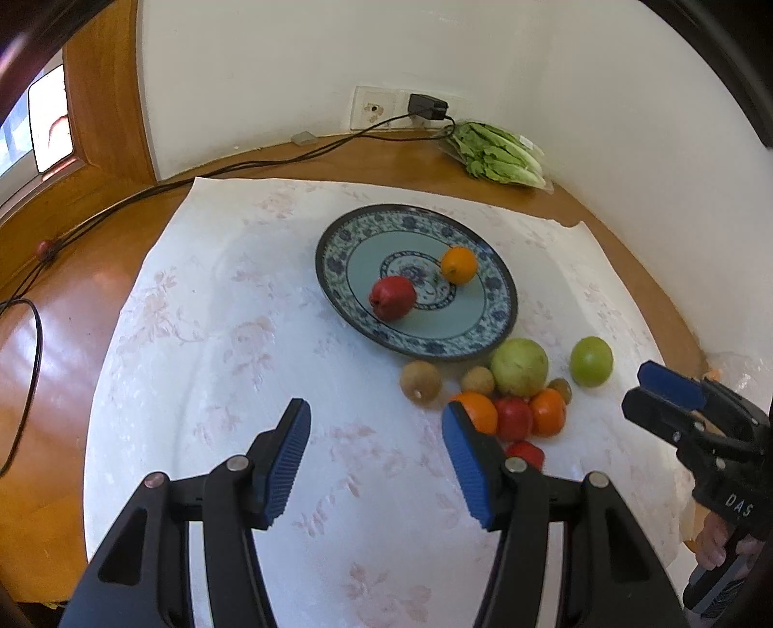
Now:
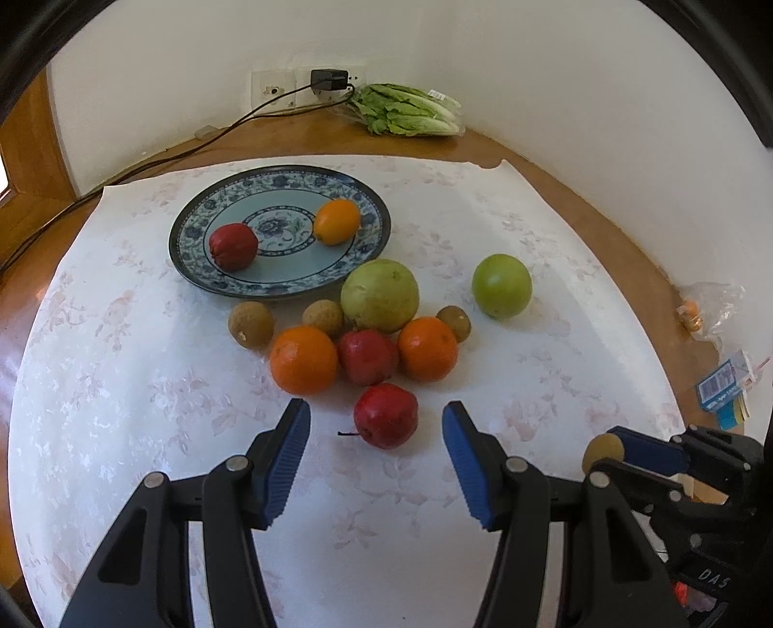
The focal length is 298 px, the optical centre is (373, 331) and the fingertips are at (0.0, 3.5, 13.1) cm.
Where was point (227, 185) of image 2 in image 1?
[360, 216]
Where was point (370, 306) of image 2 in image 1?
[524, 383]
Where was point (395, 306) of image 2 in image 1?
[538, 384]
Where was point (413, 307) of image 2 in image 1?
[545, 382]
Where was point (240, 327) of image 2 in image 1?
[417, 386]
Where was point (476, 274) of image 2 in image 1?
[574, 349]
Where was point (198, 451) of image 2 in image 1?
[370, 494]
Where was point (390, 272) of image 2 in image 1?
[538, 356]
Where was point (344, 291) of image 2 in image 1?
[500, 363]
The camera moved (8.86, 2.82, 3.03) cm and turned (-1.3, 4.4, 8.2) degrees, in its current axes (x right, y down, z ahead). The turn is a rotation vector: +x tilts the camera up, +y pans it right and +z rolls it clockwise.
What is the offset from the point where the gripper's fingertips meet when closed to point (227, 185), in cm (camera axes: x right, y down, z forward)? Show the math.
In image 1: (360, 216)
Lens distortion: too large to triangulate
Depth by eye ≈ 22.9 cm
Right of the camera ≈ -13.6 cm
Down from the camera ≈ -13.6 cm
Offset = (right, down, depth) - fingertips = (-13.6, -13.6, 22.9) - (0.0, 3.5, 13.1) = (-13.6, -17.1, 9.8) cm
Between the fingers? no
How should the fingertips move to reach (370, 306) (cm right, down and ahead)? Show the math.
In image 1: (524, 383)
Lens distortion: too large to triangulate
Depth by eye ≈ 15.2 cm
Right of the camera = (x - centre x) × depth / focal length = (370 - 373) × 15.2 / 298 = -0.2 cm
Down from the camera = (y - centre y) × depth / focal length = (306 - 331) × 15.2 / 298 = -1.3 cm
Offset = (right, down, depth) - fingertips = (-0.2, -1.3, 15.2) - (0.0, 3.5, 13.1) = (-0.2, -4.8, 2.1) cm
Between the fingers? no
